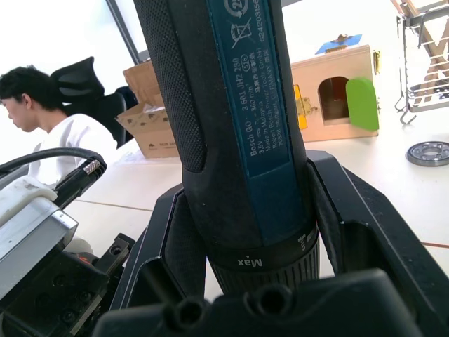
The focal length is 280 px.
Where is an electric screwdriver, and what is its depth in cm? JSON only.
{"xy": [219, 54], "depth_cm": 6.1}
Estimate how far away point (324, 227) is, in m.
0.074
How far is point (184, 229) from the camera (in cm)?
7.8
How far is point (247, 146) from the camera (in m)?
0.066
